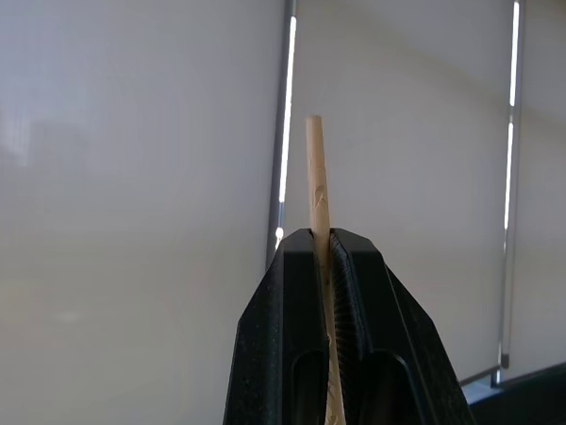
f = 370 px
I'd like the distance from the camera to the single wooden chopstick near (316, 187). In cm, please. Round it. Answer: About 10 centimeters.
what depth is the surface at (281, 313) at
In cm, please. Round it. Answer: About 7 centimeters.
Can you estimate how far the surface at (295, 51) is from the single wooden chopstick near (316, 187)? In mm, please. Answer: About 748 millimeters.
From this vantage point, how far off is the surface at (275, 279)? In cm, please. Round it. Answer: About 7 centimeters.
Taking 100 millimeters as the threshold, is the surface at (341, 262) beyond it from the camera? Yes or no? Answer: No.
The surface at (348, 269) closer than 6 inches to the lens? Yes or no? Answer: Yes.
